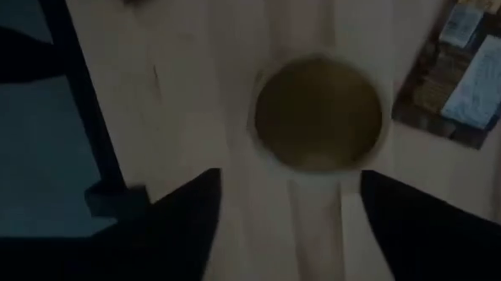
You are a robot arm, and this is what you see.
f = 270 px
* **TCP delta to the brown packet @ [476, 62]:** right: 13.9 cm, up: 3.3 cm, forward: 10.5 cm
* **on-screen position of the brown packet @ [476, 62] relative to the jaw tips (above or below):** above
